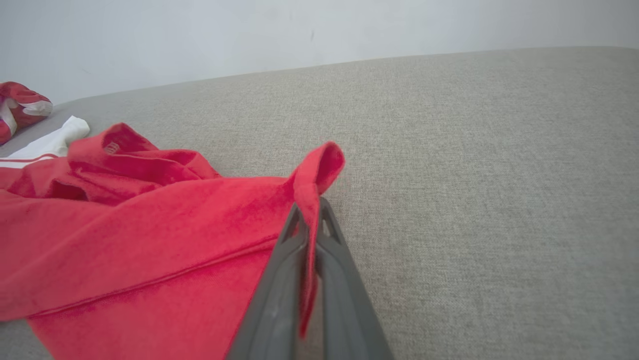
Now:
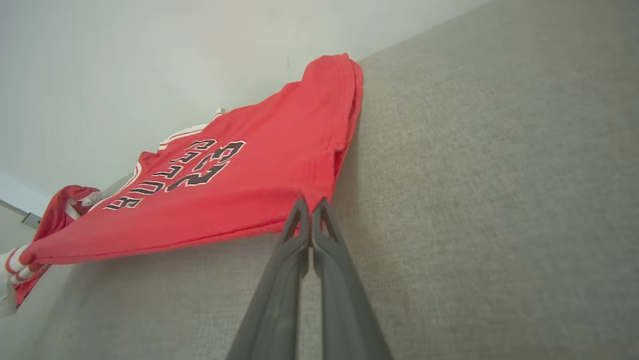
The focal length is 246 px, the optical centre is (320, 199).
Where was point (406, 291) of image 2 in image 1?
[481, 291]
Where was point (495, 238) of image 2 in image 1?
[573, 253]
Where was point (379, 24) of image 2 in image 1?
[417, 29]
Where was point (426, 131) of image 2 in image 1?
[492, 135]
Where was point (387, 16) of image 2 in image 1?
[427, 24]
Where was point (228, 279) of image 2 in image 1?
hidden
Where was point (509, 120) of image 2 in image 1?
[575, 148]
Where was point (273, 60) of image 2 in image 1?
[299, 25]
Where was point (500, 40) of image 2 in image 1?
[554, 77]
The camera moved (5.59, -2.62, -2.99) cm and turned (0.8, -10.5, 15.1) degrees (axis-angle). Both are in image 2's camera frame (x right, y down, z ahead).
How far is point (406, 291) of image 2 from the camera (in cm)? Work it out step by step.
Same point in image 1: (481, 291)
Lens distortion: small
With the camera's turn undone = (481, 291) rotated by (-0.8, 10.5, -15.1) degrees = (580, 251)
Shift in x = 580 − 406 = 174 px
Pixels from centre = 580 − 320 = 260 px
Depth = (focal length × move right − pixels from centre × move ahead) / shift = (246 × 5.59 − 260 × (-2.99)) / 174 = (1375.14 − (-777.4)) / 174 = 2152.54 / 174 = 12.4 cm
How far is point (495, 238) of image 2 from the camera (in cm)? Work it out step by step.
Same point in image 1: (573, 253)
Lens distortion: too large to triangulate
Depth by eye ≈ 11.7 cm
